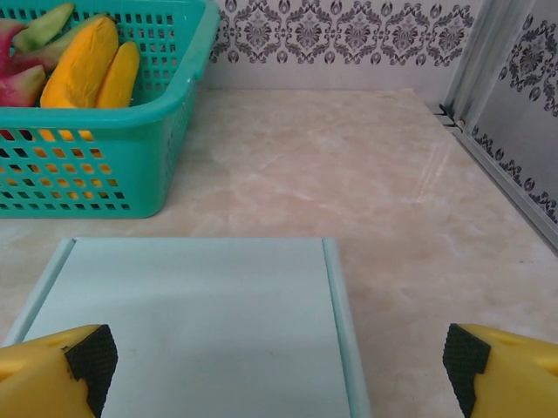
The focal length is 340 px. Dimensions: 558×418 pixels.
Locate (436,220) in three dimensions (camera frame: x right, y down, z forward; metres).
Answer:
(0.127, 0.007, 0.275)

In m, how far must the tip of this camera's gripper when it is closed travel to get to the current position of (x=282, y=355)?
0.059

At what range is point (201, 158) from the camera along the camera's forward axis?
0.326 meters

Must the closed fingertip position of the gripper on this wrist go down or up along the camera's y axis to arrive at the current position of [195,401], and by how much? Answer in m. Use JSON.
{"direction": "down", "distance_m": 0.038}

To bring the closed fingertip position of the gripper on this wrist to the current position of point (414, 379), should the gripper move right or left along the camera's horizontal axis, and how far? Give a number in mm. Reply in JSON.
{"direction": "right", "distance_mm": 72}

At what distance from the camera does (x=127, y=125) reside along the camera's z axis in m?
0.171

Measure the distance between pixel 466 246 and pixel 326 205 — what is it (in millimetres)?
110

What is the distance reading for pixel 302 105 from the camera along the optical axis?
0.416 meters

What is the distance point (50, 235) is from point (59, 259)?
3.22 inches

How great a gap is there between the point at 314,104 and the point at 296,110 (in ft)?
0.097

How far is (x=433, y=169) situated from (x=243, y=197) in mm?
186

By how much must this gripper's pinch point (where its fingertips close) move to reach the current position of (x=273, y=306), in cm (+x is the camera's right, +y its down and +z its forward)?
(-0.3, 0.9, 7.0)

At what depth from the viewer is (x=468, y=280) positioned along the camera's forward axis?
0.233 m

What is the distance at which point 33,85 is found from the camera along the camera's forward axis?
27.4cm

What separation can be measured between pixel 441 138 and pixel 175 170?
283mm

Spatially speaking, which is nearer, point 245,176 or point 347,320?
point 347,320

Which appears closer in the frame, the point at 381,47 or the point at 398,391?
the point at 398,391

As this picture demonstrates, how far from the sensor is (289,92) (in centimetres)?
44.1

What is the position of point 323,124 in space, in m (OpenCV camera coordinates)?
(0.049, -0.100, 0.385)

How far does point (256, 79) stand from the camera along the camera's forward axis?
436 millimetres

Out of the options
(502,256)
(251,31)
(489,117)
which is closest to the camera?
(502,256)

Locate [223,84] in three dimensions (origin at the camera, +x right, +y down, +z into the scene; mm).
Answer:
(-71, -164, 437)

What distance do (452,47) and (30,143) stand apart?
1.516ft

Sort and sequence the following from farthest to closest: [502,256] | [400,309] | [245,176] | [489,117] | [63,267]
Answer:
[489,117], [245,176], [502,256], [400,309], [63,267]

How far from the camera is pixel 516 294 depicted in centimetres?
22.6

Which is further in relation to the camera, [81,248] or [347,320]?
[81,248]

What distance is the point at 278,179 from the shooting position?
0.306 metres
